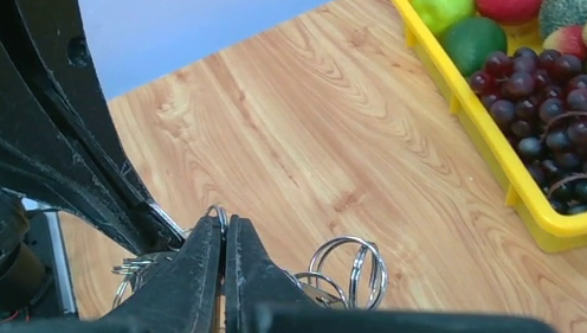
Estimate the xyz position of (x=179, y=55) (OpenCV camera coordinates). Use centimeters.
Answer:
(-17.1, -16.5, 74.0)

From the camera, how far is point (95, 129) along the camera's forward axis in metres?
0.149

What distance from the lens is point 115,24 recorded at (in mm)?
666

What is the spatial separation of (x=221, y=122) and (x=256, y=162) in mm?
84

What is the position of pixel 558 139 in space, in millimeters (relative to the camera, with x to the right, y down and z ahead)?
(210, -22, 439)

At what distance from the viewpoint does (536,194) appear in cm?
41.7

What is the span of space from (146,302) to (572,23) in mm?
536

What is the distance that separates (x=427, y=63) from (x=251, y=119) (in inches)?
8.36

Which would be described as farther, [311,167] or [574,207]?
[311,167]

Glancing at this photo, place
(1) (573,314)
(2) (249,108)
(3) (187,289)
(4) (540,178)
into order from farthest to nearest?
(2) (249,108) > (4) (540,178) > (1) (573,314) > (3) (187,289)

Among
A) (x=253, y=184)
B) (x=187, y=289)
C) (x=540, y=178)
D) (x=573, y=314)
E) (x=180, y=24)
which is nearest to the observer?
(x=187, y=289)

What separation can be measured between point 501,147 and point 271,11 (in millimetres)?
435

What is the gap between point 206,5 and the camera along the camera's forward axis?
712 millimetres

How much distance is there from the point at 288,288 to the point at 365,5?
691 millimetres

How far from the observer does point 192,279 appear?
0.094m

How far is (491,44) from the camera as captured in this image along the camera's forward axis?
1.803 ft

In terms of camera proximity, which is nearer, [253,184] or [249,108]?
[253,184]

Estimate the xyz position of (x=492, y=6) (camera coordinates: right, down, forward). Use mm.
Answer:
(214, -174, 586)

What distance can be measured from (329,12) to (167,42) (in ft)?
0.771

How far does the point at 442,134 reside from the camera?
0.553 metres

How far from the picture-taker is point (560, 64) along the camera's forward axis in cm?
45.4

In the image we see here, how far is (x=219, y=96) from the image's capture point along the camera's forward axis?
64.8 centimetres

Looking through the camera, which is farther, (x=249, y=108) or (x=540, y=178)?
(x=249, y=108)
